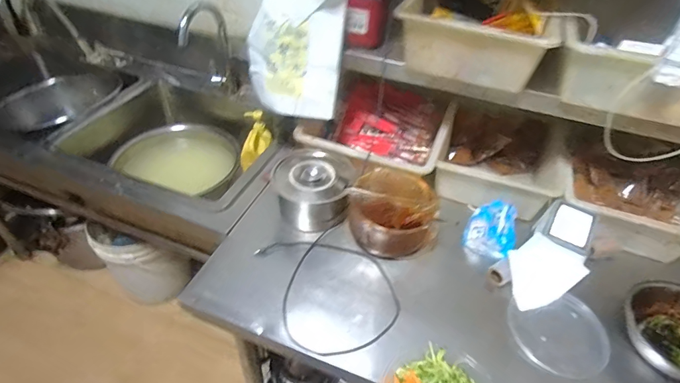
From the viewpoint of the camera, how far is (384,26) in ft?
2.743

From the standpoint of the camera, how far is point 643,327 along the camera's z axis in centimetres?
74.6

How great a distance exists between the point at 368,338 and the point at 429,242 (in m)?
0.241

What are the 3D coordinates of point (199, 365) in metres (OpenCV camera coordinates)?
(-0.555, 0.689, 1.597)

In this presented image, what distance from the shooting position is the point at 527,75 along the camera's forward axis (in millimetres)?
728

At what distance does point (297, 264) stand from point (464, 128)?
60.4 centimetres

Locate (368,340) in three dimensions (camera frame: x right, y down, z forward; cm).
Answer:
(5.0, 25.8, 69.6)

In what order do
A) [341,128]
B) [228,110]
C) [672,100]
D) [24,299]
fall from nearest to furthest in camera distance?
[672,100]
[341,128]
[228,110]
[24,299]

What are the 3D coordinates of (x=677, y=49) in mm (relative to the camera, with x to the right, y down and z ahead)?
(511, -215, 611)

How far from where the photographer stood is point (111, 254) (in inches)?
54.32

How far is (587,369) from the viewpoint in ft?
2.294

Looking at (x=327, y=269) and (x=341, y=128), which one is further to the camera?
(x=341, y=128)

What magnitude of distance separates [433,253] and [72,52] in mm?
1635

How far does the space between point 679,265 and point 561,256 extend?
27.6 centimetres

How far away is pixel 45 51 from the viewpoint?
64.97 inches

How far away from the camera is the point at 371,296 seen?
2.505ft

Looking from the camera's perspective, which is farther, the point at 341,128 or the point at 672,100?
the point at 341,128

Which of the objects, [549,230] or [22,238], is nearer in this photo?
[549,230]

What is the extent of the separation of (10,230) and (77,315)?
1.703 ft

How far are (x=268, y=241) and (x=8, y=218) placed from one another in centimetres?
132.2

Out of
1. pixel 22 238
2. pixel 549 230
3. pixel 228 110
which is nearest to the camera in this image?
pixel 549 230

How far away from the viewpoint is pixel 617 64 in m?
0.648

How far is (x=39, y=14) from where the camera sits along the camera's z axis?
152.7 centimetres
